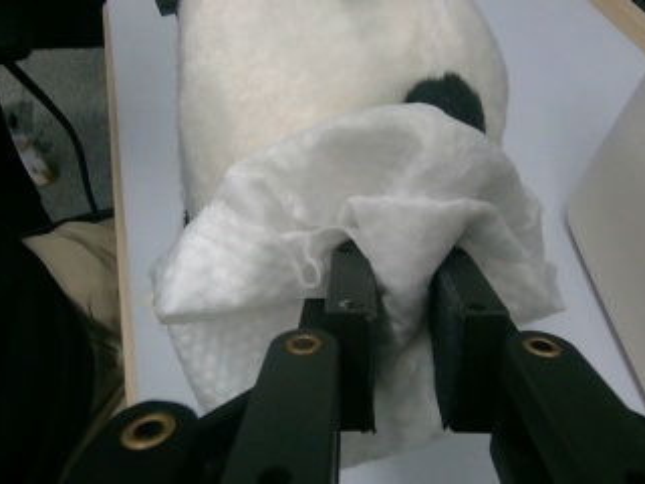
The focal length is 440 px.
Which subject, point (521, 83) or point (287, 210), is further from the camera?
point (521, 83)

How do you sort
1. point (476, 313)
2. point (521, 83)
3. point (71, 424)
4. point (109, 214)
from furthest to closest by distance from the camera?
point (109, 214)
point (521, 83)
point (71, 424)
point (476, 313)

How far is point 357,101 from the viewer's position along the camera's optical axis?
108mm

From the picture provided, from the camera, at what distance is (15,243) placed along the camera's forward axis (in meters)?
0.410

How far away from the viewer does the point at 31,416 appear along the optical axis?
1.103 ft

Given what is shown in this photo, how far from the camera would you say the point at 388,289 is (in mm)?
90

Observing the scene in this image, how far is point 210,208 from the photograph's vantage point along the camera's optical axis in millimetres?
100

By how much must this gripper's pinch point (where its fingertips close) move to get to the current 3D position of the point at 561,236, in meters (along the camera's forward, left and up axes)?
(0.197, -0.158, 0.010)

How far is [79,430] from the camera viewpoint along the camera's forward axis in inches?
14.22

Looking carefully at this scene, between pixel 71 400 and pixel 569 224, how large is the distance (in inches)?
15.98

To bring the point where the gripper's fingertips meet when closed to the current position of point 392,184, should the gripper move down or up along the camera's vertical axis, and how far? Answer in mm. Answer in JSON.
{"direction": "up", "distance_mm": 19}

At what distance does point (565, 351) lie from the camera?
6.4 centimetres

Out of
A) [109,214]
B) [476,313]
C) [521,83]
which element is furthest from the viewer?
[109,214]

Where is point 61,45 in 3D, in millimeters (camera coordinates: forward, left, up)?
(1242, 712, 538)

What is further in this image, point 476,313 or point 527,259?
point 527,259

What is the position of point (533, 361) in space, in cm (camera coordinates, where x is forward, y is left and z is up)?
(6.2, -3.1, -1.8)

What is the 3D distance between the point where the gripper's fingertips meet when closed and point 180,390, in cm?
20.5

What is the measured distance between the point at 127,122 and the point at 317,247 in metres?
0.359

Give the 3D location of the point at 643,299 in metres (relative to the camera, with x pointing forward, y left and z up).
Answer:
(0.233, -0.181, -0.032)

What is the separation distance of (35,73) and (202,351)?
5.875 feet

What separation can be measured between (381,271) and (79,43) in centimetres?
146.7

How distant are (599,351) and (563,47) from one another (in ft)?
1.047

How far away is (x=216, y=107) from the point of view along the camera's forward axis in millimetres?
120

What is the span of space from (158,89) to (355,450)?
15.90 inches

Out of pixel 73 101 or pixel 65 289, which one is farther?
pixel 73 101

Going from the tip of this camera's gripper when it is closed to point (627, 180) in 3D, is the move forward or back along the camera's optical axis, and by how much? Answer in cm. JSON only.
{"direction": "forward", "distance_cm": 12.5}

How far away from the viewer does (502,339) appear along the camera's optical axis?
0.071 m
